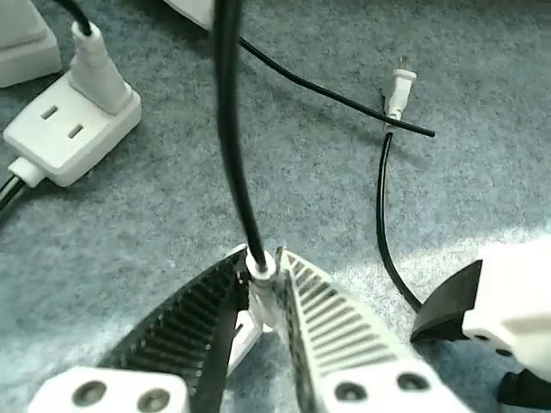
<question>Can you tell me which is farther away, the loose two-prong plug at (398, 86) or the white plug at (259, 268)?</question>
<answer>Probably the loose two-prong plug.</answer>
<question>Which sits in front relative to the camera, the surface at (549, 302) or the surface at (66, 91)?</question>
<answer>Pretty sure it's the surface at (549, 302).</answer>
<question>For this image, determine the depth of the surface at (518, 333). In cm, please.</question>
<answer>12.7cm, roughly.</answer>
